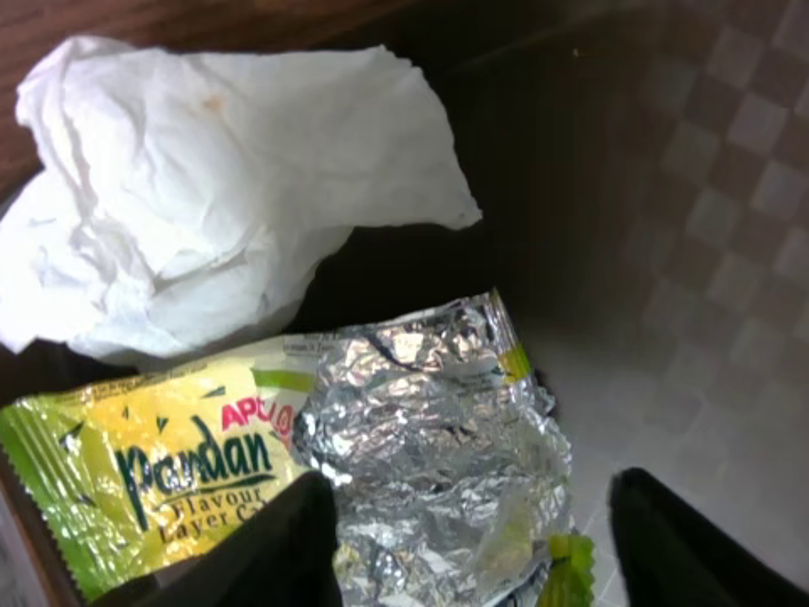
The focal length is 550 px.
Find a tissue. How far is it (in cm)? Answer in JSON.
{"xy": [225, 157], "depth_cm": 11.1}
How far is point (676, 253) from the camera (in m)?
0.140
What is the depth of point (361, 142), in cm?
11.9
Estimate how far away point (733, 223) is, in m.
0.138
